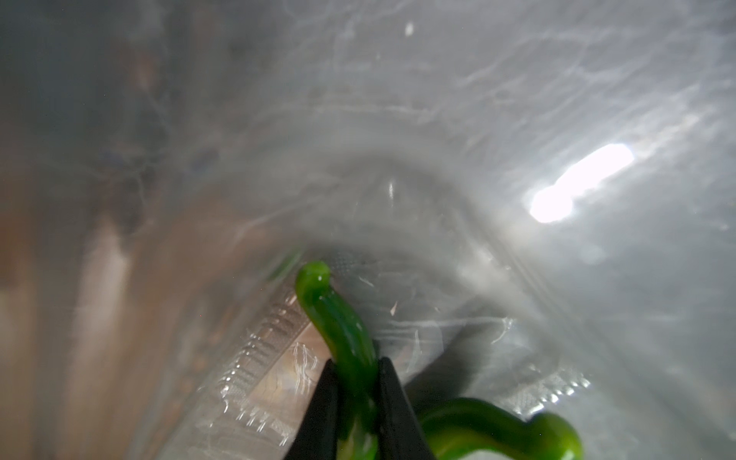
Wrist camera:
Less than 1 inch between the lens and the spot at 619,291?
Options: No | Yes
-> No
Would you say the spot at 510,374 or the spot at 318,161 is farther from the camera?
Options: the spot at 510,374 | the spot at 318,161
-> the spot at 510,374
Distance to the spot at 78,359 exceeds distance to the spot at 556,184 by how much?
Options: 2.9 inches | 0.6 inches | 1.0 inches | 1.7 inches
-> 2.9 inches
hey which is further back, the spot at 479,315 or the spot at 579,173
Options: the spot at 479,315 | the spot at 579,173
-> the spot at 479,315
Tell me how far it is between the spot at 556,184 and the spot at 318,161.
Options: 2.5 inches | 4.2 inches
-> 2.5 inches
